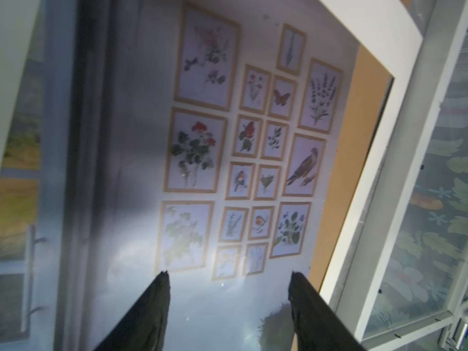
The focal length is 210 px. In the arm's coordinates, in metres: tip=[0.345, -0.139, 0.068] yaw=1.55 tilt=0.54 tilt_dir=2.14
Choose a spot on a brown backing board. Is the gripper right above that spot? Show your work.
Brown backing board: pixel (349, 146)
Spot straight below the gripper: (196, 233)
Gap right in the image ~ 0.147 m
Gap up in the image ~ 0.051 m
Image right, in the arm's axes = (cos(yaw), sin(yaw)) = (cos(1.55), sin(1.55)) = (0.021, 1.000)
Image up, in the arm's axes = (-sin(yaw), cos(yaw)) = (-1.000, 0.021)
Move = gap right * image right + gap up * image up = 0.147 * (0.021, 1.000) + 0.051 * (-1.000, 0.021) = (-0.048, 0.148) m
Goal = tip + move = (0.345, -0.139) + (-0.048, 0.148) = (0.297, 0.009) m
Length of the move = sqrt((-0.048)**2 + 0.148**2) = 0.156 m
Lined up (within 0.02 m)? 0.156 >= 0.02, so no
